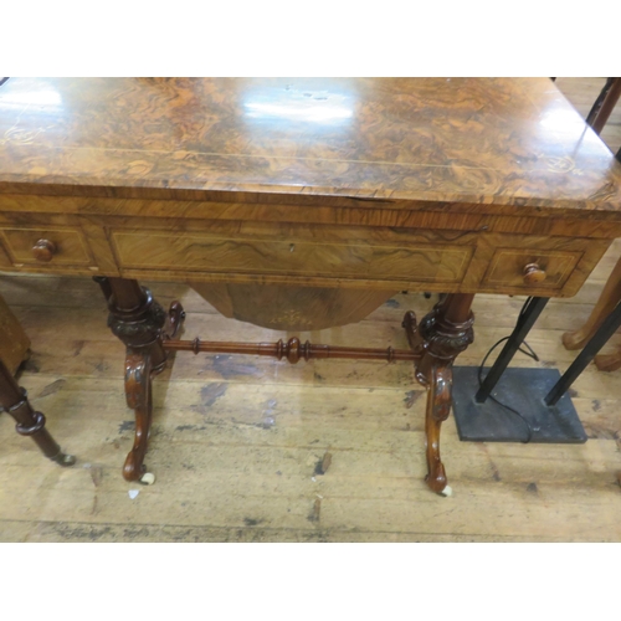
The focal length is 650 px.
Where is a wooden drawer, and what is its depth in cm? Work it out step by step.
Position in the image: (292, 257)
Edge pixels: (116, 250), (466, 265)
Apparent size = sqrt((466 - 116)**2 + (265 - 250)**2) = 350 px
Actual size ~ 47.2 cm
Depth = focal length * actual size / apparent size = 650 * 47.2 / 350 = 87.7 cm
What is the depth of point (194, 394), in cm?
129.5
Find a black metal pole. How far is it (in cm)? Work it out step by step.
Position in the image: (511, 347)
Edge pixels: (477, 403), (540, 298)
Apparent size = sqrt((540 - 477)**2 + (403 - 298)**2) = 122 px
Actual size ~ 21.1 cm
Depth = focal length * actual size / apparent size = 650 * 21.1 / 122 = 112.4 cm
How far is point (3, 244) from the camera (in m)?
0.872
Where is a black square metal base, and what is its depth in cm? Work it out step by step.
Position in the image: (518, 399)
Edge pixels: (453, 399), (579, 419)
Apparent size = sqrt((579 - 453)**2 + (419 - 399)**2) = 128 px
Actual size ~ 24.8 cm
Depth = focal length * actual size / apparent size = 650 * 24.8 / 128 = 125.9 cm
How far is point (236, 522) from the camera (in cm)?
112.3
